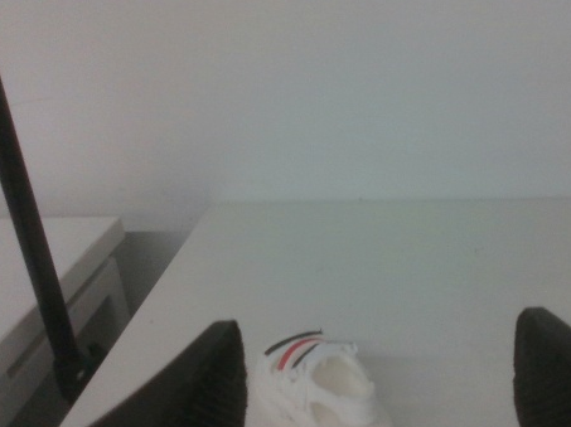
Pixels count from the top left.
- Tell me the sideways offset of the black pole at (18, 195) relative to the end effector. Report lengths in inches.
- Left: 10.4 in
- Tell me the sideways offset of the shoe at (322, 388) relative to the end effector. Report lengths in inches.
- Left: 1.1 in
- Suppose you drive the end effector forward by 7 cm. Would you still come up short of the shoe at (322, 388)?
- Yep
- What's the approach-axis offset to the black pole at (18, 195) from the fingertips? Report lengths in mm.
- About 308 mm
